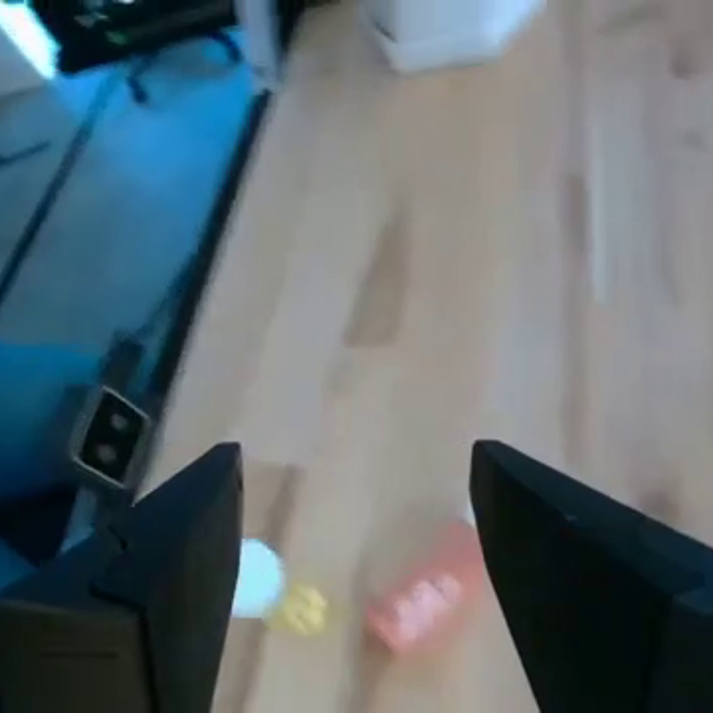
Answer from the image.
Please give the three-axis offset from the jaws to the white cap at (x=260, y=581). Report lengths in millimeters. left 28; down 103; forward 94
